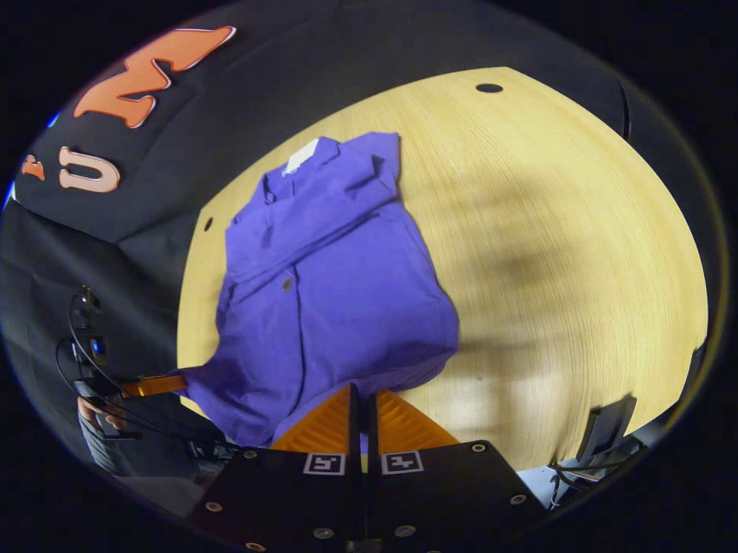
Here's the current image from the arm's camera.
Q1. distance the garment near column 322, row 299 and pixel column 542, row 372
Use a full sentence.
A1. The segment joining the garment near column 322, row 299 and pixel column 542, row 372 has a length of 25.2 cm.

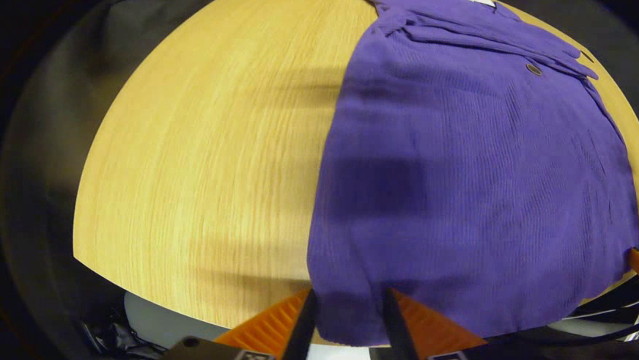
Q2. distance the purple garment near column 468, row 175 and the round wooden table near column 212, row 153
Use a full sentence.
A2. The segment joining the purple garment near column 468, row 175 and the round wooden table near column 212, row 153 has a length of 21.0 cm.

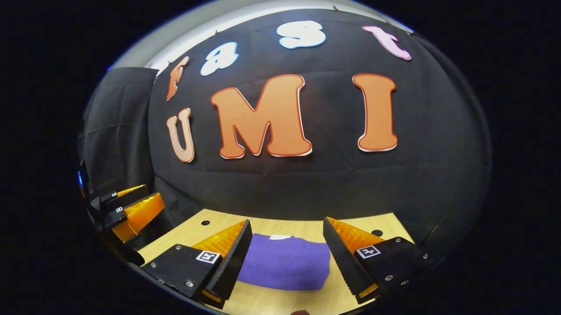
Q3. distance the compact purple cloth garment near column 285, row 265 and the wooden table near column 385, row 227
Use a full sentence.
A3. The segment joining the compact purple cloth garment near column 285, row 265 and the wooden table near column 385, row 227 has a length of 46.6 cm.

